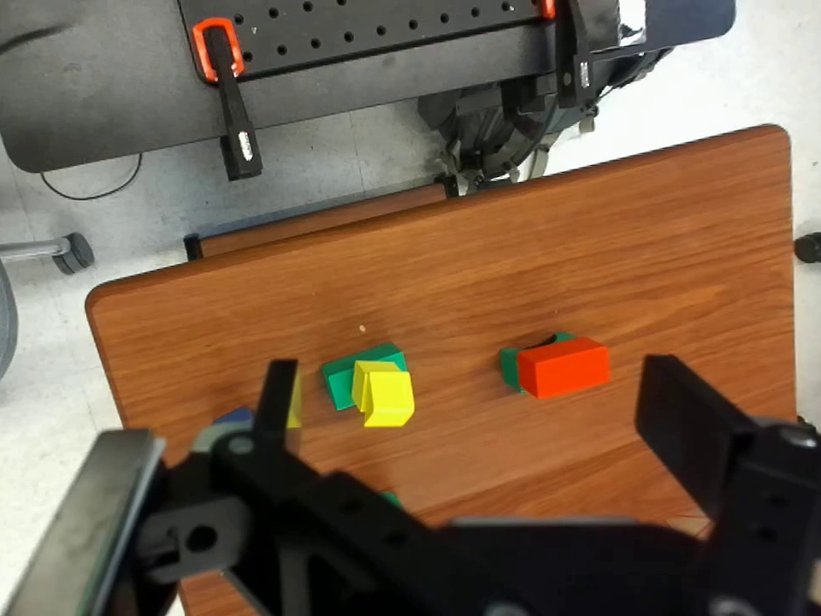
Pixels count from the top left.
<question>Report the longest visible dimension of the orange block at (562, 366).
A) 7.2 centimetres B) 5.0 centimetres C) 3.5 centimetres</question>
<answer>A</answer>
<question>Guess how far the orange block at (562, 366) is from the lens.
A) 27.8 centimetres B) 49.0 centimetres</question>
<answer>B</answer>
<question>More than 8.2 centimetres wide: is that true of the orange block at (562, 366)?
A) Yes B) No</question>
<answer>B</answer>
